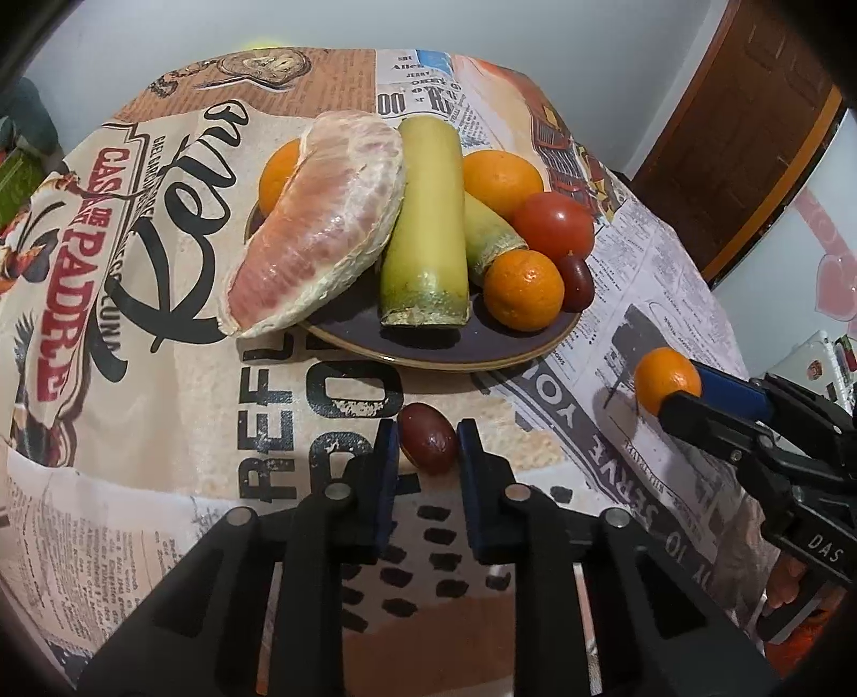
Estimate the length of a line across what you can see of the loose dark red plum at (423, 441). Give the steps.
Real size ≈ 2.1 cm
Opposite edges: (407, 458), (446, 419)
Size in pixels = √((446 - 407)² + (458 - 419)²) = 55 px
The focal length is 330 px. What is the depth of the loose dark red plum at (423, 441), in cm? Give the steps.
Distance = focal length × real size / size in pixels = 330 × 2.1 / 55 = 12.6 cm
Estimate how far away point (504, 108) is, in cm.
31.8
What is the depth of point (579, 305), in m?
0.15
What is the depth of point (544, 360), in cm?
15.8
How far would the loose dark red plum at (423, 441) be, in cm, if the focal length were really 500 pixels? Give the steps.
Distance = focal length × real size / size in pixels = 500 × 2.1 / 55 = 19.1 cm
